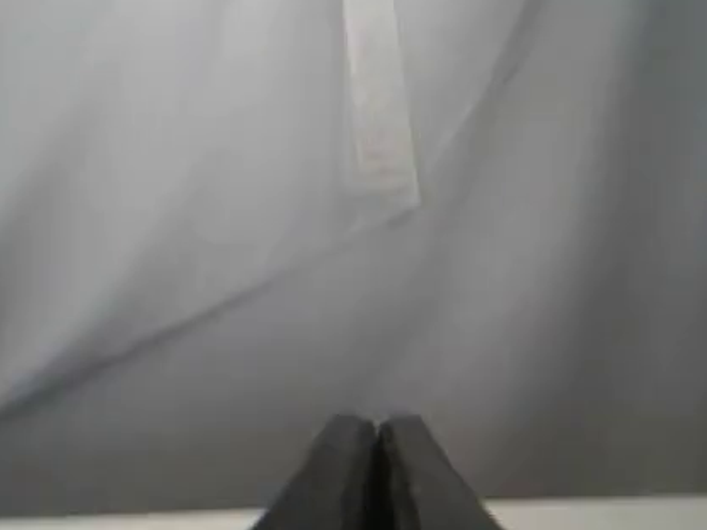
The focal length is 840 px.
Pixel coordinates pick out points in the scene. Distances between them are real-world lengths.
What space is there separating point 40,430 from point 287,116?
57.8cm

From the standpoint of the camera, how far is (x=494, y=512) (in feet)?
2.353

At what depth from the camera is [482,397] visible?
3.889 feet

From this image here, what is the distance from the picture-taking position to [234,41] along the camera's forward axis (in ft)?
3.551

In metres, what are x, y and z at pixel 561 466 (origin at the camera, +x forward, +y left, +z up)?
(1.199, -0.299, -0.289)

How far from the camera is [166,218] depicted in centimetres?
113.8

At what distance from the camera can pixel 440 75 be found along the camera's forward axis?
108.2 centimetres

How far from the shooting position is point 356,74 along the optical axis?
1080 millimetres

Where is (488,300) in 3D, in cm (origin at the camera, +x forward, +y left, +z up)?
(115.5, -18.6, -4.9)

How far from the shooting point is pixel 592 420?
1182 mm

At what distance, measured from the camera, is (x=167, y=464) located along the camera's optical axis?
4.024ft

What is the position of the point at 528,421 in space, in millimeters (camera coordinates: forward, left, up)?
(1187, -250, -223)

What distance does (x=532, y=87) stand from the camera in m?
1.083

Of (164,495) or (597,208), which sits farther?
(164,495)

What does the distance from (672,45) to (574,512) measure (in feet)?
2.090

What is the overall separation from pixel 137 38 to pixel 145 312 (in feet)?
1.196

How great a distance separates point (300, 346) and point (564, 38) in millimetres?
538

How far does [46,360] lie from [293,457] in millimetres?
375

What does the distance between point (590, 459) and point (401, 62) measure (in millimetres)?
615
